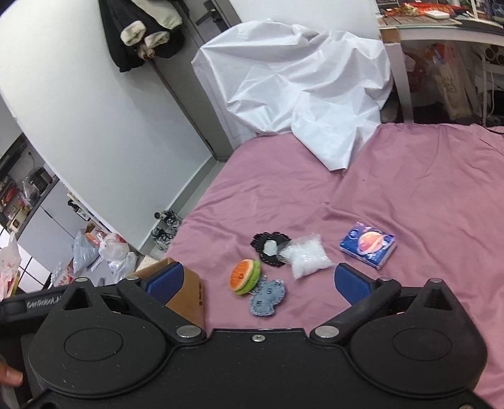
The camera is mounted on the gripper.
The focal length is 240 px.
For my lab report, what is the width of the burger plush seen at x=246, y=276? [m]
0.046 meters
